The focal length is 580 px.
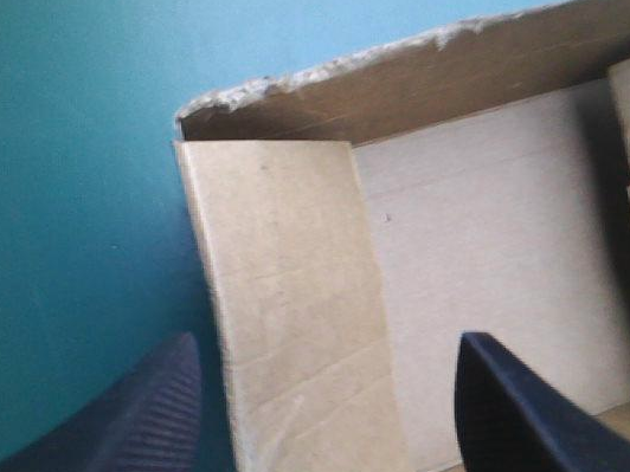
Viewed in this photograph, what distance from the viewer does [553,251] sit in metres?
0.31

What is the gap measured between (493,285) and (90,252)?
20.3 cm

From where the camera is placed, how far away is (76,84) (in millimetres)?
288

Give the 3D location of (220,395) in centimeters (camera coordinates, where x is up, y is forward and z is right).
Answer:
(-7.9, 29.5, -4.7)

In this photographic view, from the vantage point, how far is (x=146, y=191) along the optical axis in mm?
291

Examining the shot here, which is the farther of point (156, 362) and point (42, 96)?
point (42, 96)

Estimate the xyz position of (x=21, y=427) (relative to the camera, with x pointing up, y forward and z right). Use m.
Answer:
(-0.090, 0.283, -0.137)

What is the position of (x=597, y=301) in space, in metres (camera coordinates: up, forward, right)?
(-0.035, 0.311, 0.150)

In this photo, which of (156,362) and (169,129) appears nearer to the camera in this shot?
(156,362)

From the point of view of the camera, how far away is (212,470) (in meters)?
0.29

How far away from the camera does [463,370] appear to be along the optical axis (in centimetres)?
11.3

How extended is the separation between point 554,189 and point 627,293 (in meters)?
0.07

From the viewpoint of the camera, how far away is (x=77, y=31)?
288mm

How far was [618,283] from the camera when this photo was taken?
1.025 feet

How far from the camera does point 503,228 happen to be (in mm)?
306

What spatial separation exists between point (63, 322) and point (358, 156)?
164mm

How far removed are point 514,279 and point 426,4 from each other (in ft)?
0.50

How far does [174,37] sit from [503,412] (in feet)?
0.84

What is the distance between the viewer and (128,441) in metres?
0.08

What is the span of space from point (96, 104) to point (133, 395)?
0.23m

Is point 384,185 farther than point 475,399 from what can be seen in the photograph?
Yes
